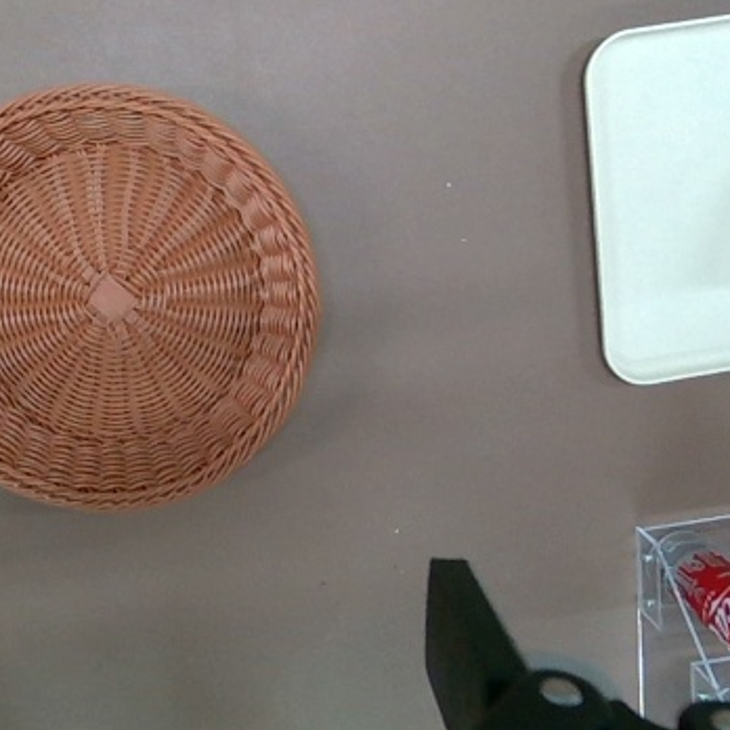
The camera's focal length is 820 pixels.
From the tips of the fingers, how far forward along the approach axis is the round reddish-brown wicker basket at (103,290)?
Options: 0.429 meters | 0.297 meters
0.429 meters

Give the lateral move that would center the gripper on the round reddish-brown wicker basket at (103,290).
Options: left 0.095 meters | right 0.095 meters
left 0.095 meters

